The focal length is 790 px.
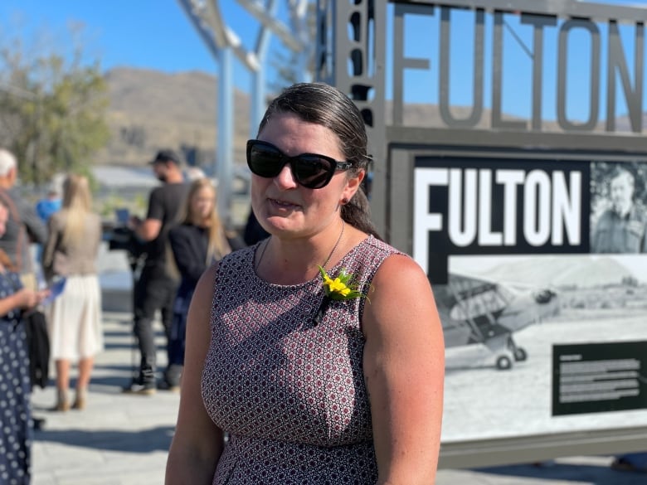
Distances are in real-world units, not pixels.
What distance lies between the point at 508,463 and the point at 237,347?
1902mm

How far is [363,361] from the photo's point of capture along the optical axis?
63.7 inches

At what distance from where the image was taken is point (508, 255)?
10.4 ft

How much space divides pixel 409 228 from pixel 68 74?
43.1 metres

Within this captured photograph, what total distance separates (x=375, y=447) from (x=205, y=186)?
4214 mm

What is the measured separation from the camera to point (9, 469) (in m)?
3.98

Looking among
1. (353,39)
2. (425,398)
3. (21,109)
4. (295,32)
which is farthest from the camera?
(21,109)

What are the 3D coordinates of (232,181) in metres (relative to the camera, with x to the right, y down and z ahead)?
(-1.92, -1.28, 16.64)

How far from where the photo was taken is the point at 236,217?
95.0ft

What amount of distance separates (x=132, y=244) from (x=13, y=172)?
1.75 meters

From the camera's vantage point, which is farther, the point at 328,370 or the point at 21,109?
the point at 21,109

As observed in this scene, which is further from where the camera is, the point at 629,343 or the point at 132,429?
the point at 132,429

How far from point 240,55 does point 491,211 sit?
570 inches

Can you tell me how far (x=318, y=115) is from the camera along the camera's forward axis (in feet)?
5.47

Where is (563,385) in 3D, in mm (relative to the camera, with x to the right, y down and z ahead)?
(1000, 598, 3273)

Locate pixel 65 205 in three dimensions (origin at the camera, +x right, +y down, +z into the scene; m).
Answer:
(-2.03, -0.29, 6.20)

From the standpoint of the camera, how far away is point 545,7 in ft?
10.4

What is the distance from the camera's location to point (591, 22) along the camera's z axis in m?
3.23

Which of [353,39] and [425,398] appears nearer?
[425,398]

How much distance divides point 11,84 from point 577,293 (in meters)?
42.7

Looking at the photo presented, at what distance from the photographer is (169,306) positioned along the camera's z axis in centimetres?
687

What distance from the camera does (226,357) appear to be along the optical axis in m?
1.71

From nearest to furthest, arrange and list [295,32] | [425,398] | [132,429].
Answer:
1. [425,398]
2. [132,429]
3. [295,32]
